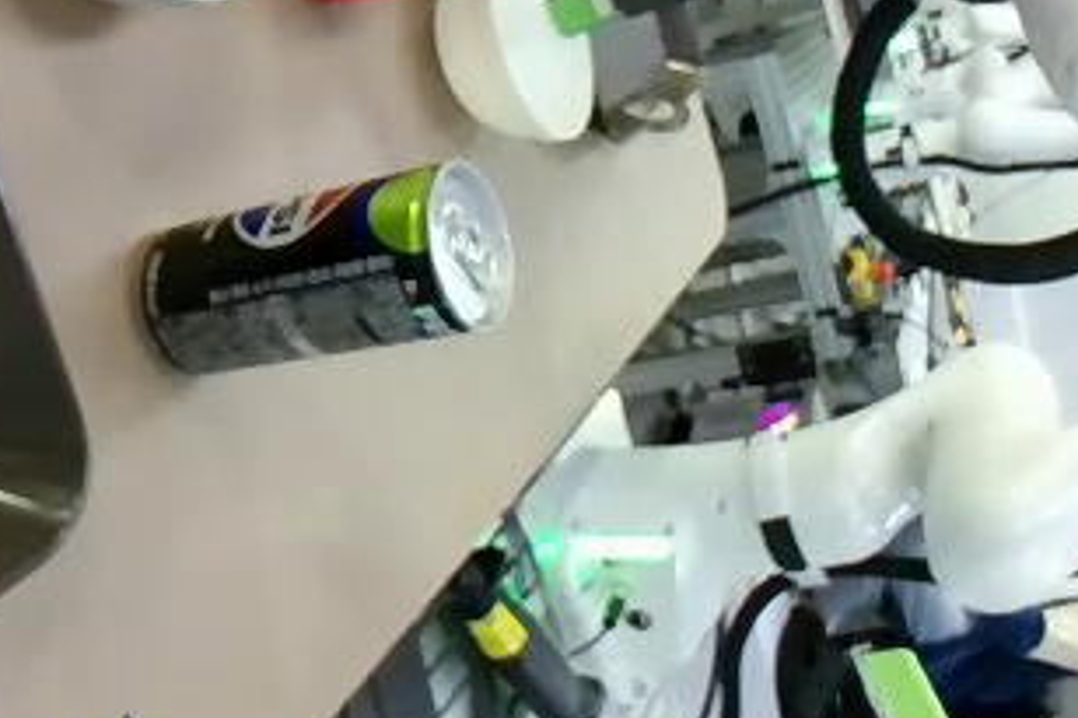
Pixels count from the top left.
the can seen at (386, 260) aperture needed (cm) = 5
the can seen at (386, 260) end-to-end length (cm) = 13
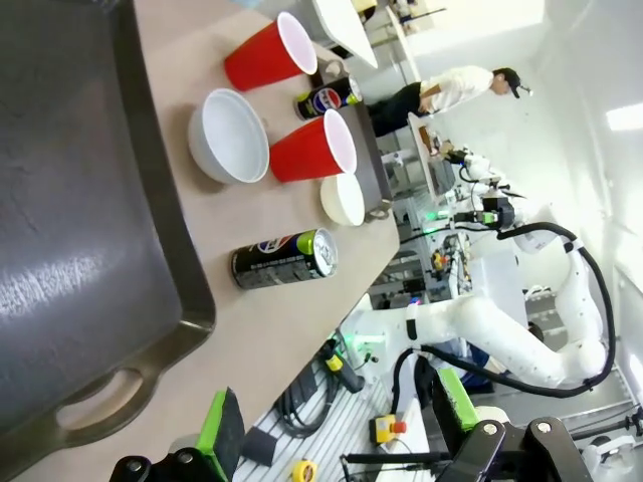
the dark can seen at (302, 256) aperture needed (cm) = 5
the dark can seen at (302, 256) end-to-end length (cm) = 13
